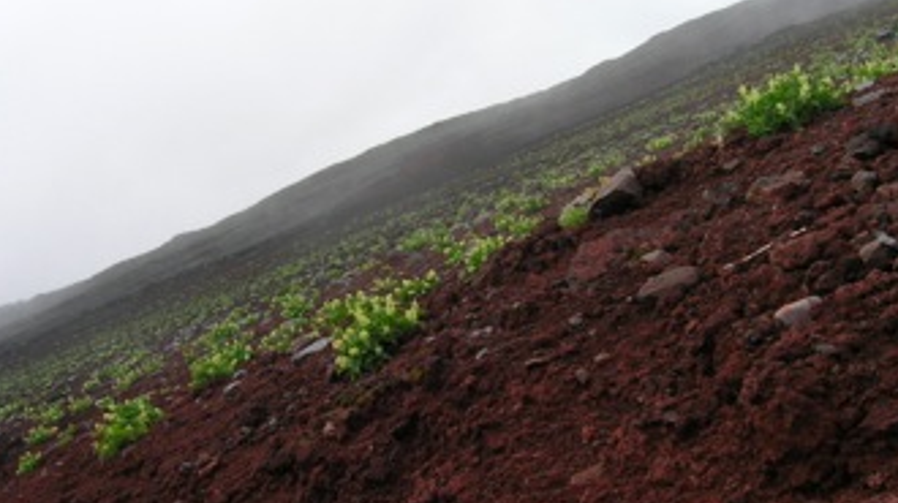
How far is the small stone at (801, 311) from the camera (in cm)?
431.2
